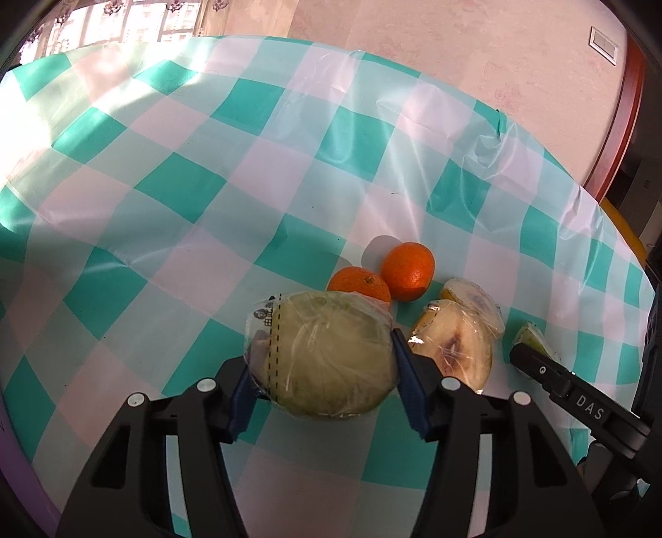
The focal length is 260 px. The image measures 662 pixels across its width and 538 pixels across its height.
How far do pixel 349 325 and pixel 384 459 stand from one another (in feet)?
0.273

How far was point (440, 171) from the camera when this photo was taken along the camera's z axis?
0.201m

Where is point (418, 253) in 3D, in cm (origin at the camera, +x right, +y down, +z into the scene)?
(6.3, -1.3, 17.6)

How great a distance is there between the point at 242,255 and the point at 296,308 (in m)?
0.098

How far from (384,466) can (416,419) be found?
6.7 centimetres

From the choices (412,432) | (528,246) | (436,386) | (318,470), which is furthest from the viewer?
(528,246)

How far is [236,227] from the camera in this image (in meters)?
0.184

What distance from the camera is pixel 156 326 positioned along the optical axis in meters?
0.127

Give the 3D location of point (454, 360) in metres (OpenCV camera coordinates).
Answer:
(0.074, 0.053, 0.133)

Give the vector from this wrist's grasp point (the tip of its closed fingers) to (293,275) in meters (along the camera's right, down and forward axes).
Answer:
(-0.027, -0.032, 0.056)

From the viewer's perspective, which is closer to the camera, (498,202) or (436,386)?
(436,386)

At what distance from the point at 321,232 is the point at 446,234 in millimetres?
115

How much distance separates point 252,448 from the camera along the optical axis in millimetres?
99

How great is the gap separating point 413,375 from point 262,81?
268 millimetres

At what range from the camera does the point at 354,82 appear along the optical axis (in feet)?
0.606

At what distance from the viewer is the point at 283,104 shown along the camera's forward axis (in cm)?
19.8

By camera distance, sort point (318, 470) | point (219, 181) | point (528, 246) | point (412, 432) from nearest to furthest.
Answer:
1. point (318, 470)
2. point (412, 432)
3. point (219, 181)
4. point (528, 246)

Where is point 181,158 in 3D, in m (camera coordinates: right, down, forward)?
(-0.123, -0.093, 0.168)

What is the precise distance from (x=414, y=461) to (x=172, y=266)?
7.85 inches

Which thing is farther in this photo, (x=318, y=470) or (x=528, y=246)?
(x=528, y=246)

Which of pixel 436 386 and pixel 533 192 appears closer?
pixel 436 386

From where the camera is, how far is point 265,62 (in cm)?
18.7

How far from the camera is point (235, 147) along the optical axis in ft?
0.652

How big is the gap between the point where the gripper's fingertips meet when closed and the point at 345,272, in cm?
4.7

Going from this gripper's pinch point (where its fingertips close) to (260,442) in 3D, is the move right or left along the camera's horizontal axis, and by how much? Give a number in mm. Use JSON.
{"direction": "left", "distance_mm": 35}

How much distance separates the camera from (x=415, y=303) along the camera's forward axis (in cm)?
19.7

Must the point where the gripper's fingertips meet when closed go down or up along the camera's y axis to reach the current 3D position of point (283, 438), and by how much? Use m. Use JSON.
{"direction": "down", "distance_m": 0.050}
